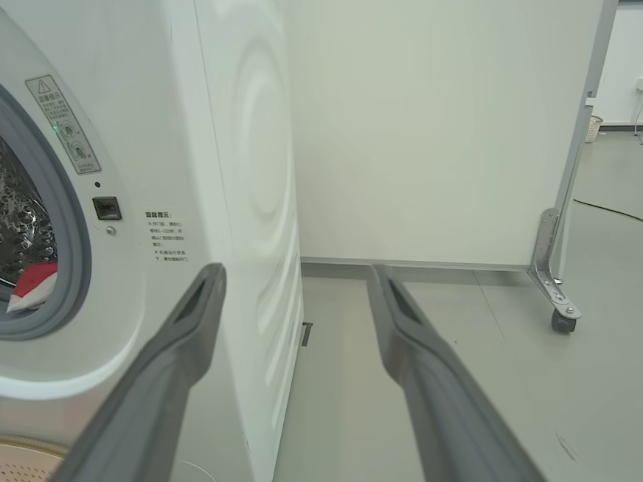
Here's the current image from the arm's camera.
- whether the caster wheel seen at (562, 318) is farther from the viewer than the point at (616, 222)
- No
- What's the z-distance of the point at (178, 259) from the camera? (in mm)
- 293 mm
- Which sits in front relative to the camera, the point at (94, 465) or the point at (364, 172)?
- The point at (94, 465)
